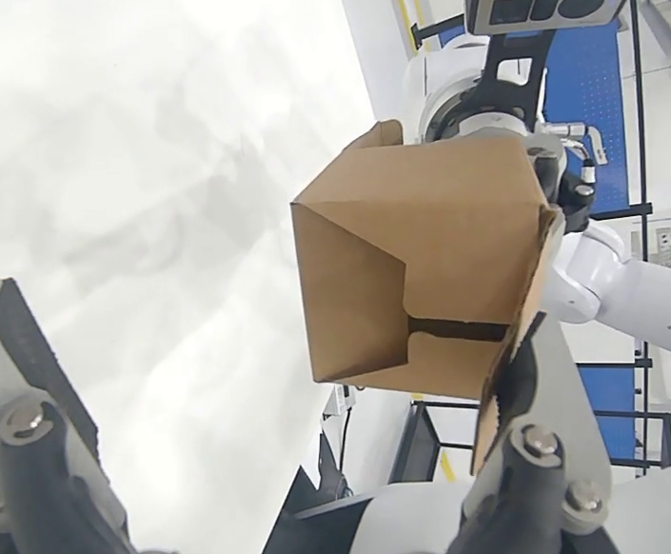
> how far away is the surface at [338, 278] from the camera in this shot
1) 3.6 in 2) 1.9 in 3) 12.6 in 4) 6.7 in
4
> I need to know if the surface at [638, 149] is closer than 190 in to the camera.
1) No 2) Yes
2
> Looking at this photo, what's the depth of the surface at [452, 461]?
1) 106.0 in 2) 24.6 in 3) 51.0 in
1
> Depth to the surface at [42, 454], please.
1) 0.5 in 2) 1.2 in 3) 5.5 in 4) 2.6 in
4
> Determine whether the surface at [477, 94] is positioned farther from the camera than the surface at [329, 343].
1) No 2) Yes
2
